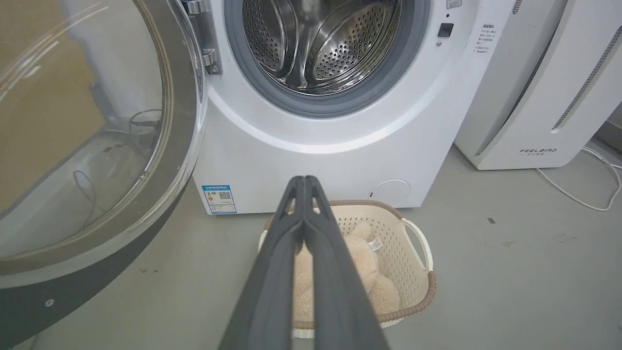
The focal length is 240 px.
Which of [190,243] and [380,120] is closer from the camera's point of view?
[380,120]

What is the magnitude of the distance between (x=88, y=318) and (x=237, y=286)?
0.320 metres

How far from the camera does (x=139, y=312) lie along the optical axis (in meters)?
0.494

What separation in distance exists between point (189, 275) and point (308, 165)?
38.8cm

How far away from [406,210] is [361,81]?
42.6 centimetres

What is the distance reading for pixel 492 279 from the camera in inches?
21.83

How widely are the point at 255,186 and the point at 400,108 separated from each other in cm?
38.1

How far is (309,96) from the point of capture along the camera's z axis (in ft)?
1.635

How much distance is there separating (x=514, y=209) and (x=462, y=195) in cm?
15.5

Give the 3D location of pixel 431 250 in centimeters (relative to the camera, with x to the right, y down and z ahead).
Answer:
(32.4, 21.4, 61.7)

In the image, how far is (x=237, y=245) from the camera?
619mm

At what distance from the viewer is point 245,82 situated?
0.447 meters

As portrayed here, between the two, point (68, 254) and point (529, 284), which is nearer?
point (68, 254)

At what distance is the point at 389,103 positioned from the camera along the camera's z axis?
1.617ft

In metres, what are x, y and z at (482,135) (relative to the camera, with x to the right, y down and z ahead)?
(0.614, -0.117, 0.818)

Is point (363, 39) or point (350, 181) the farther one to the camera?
point (363, 39)

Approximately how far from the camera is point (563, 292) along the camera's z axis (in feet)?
1.707

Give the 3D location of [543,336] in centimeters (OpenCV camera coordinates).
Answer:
(48.8, 34.9, 45.2)

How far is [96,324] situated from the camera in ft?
1.547

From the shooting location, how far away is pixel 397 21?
0.421 metres

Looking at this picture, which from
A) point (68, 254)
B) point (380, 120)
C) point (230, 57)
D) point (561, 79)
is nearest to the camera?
point (68, 254)

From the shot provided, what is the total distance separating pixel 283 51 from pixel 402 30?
1.446 feet

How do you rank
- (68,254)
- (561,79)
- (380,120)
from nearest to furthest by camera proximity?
(68,254) < (380,120) < (561,79)
